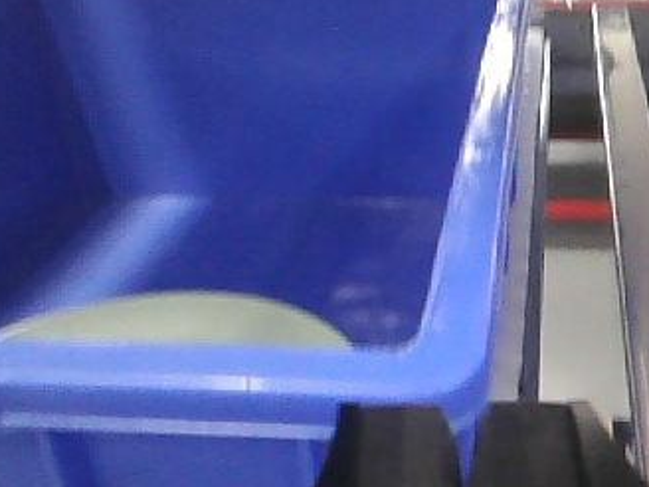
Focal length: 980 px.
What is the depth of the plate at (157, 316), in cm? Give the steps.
Physical size ≈ 14.5 cm
Edges: (45, 314), (325, 321)
Apparent size = √((325 − 45)² + (321 − 314)²) = 280 px
Depth = focal length × physical size ÷ apparent size = 980 × 14.5 ÷ 280 = 50.8 cm
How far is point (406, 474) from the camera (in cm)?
10.4
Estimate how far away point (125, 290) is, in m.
0.61
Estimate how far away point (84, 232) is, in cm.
67.7
